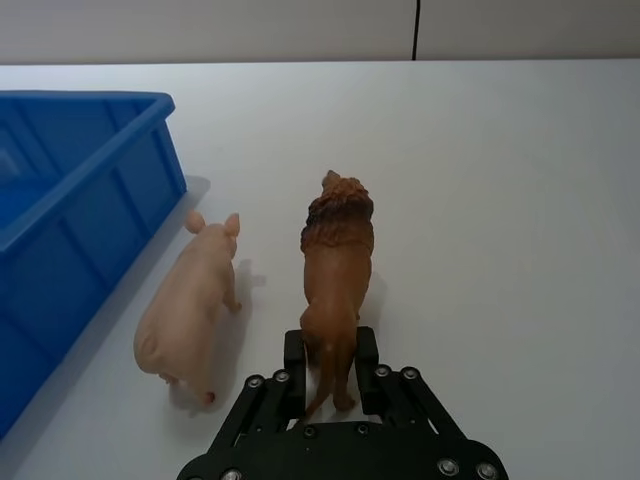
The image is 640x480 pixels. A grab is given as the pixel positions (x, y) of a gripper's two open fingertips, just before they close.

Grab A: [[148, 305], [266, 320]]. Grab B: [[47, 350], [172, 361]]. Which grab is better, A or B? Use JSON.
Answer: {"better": "A", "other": "finger_hits_object"}

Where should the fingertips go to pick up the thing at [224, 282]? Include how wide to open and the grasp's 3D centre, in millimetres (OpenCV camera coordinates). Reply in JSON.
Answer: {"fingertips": [[132, 314], [275, 331]], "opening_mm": 73, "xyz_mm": [-55, 39, 187]}

